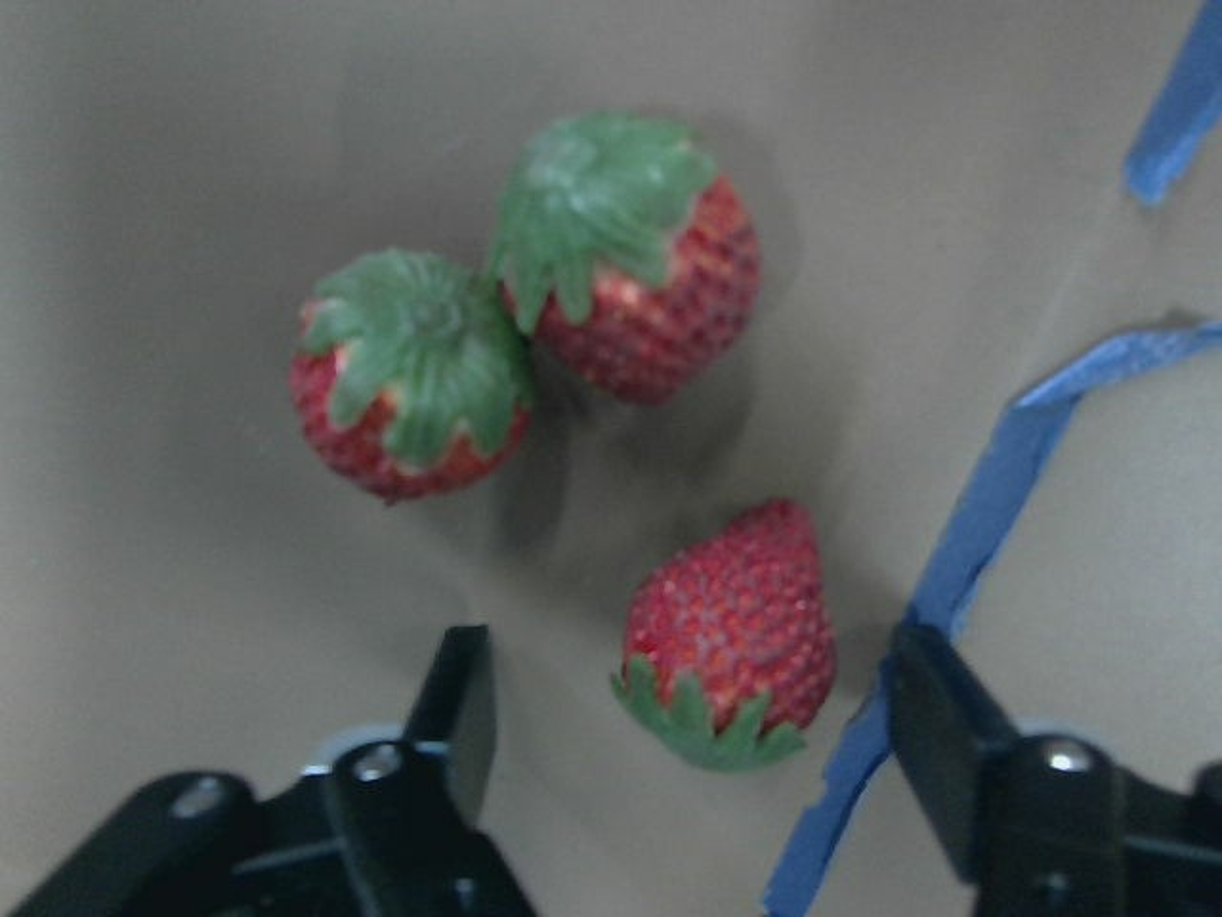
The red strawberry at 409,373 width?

2.9 cm

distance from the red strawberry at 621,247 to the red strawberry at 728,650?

5.6 cm

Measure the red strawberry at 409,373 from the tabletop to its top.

2.8 cm

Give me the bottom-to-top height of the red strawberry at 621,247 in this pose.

2.9 cm

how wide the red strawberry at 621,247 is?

2.9 cm

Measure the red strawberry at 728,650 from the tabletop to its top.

3.1 cm

